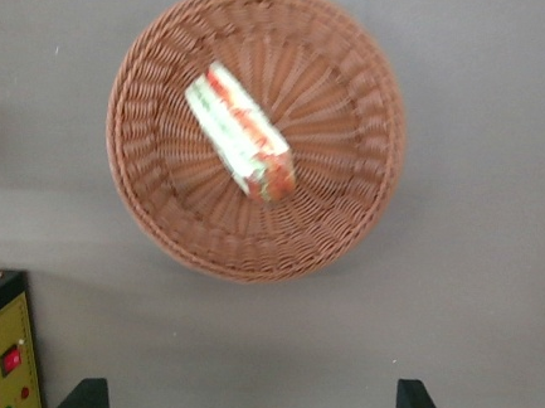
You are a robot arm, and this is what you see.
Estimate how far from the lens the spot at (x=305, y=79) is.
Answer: 20.3 inches
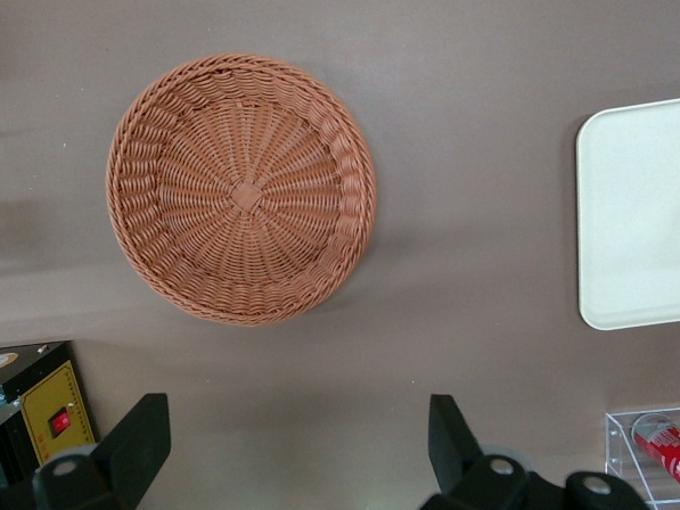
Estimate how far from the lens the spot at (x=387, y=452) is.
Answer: 24.1 inches
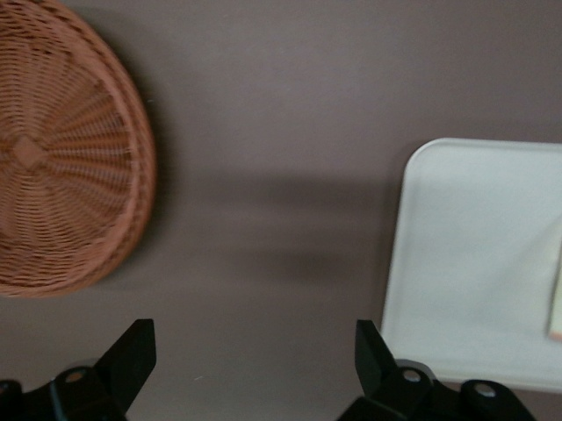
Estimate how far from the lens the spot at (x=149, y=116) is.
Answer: 13.6 inches
